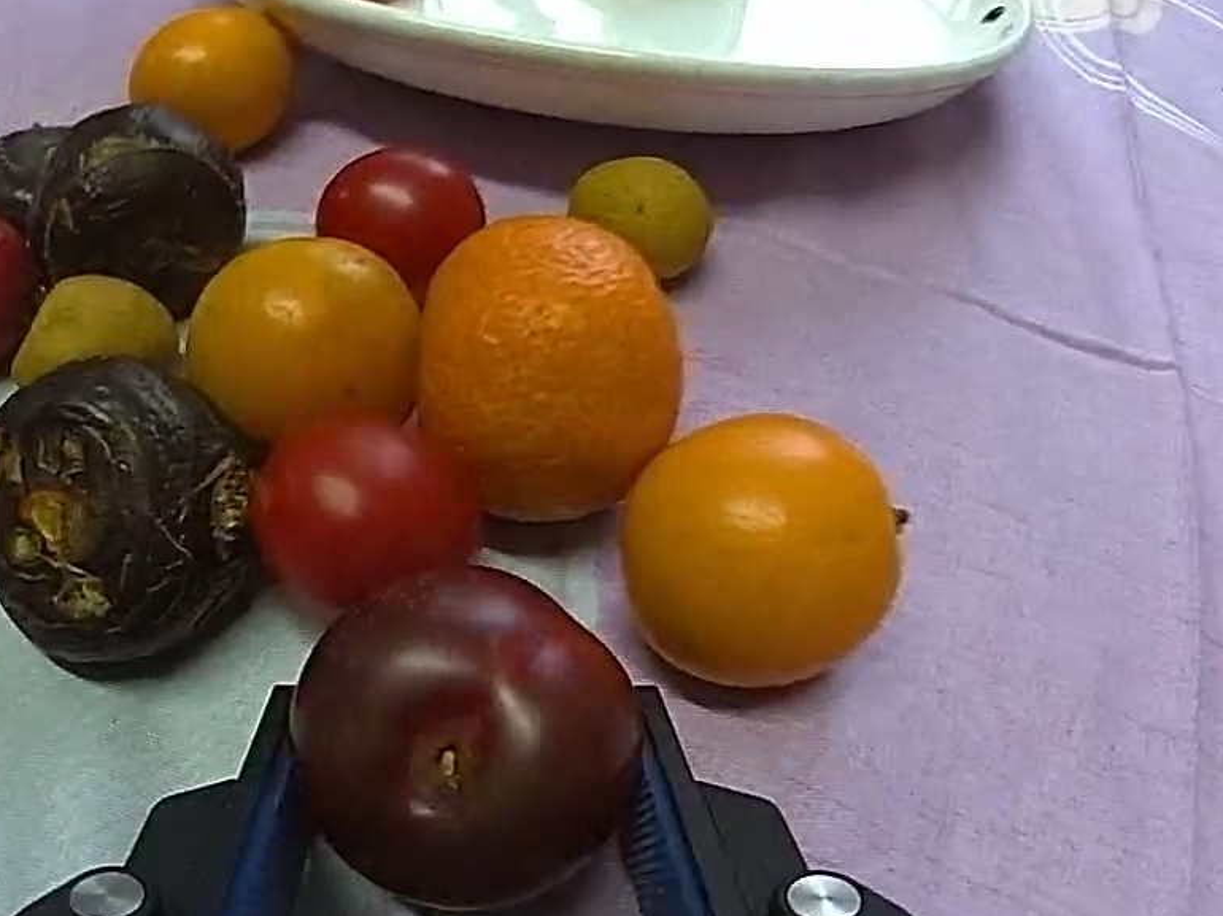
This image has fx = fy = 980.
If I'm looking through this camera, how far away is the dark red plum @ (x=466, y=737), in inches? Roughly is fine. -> 4 inches.
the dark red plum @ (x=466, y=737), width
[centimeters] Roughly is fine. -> 4 centimeters.
